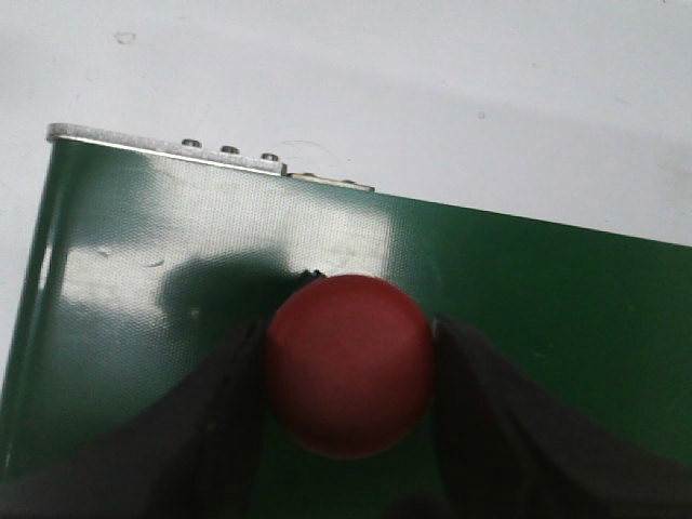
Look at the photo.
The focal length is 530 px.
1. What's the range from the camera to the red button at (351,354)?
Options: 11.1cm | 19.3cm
11.1cm
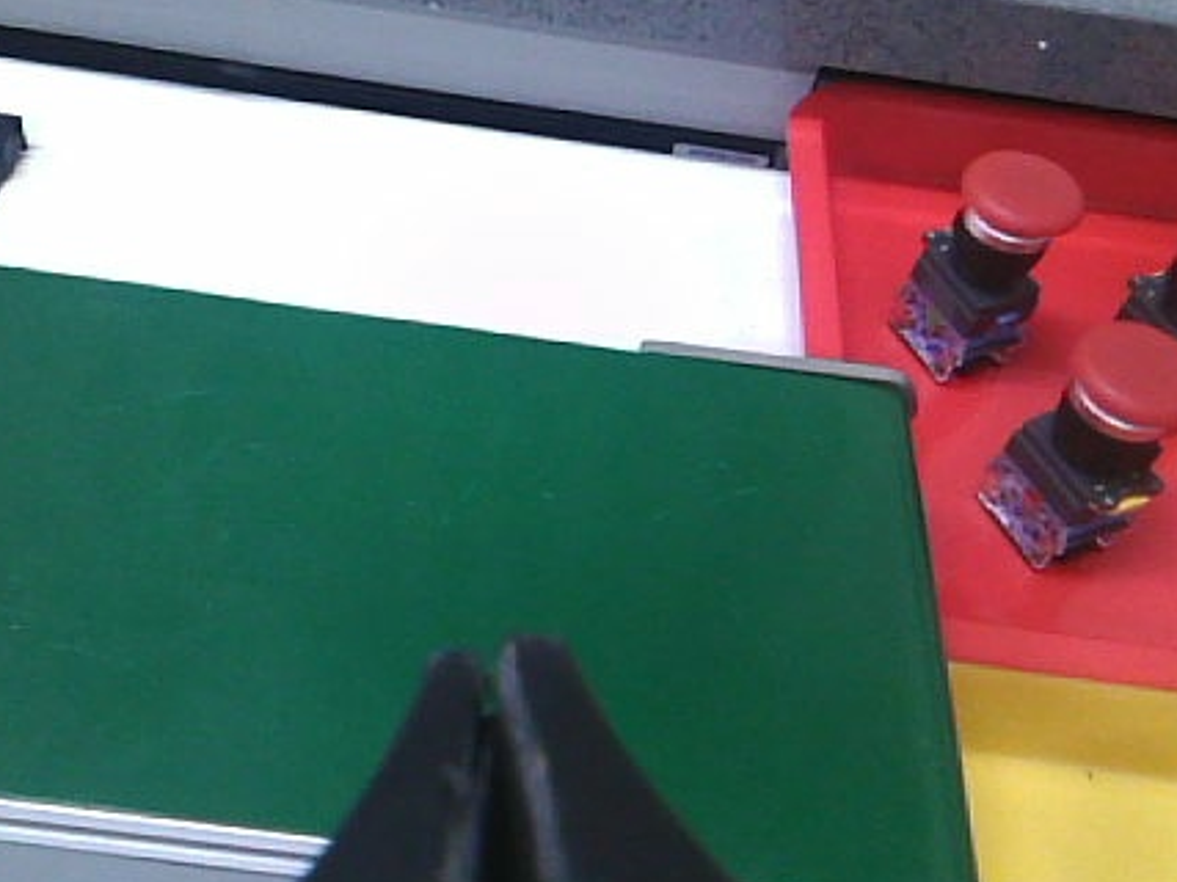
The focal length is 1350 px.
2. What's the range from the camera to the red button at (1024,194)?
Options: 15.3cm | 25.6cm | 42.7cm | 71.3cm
42.7cm
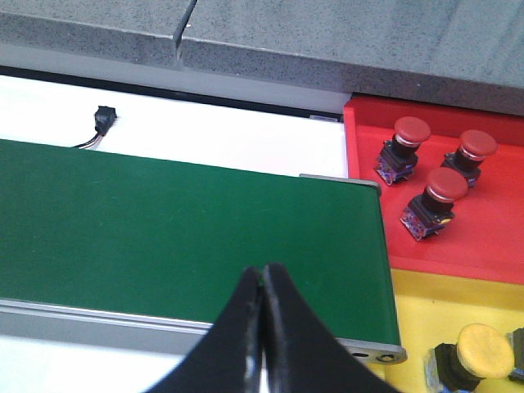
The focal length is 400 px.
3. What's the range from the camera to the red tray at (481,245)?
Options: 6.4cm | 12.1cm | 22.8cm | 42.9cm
42.9cm
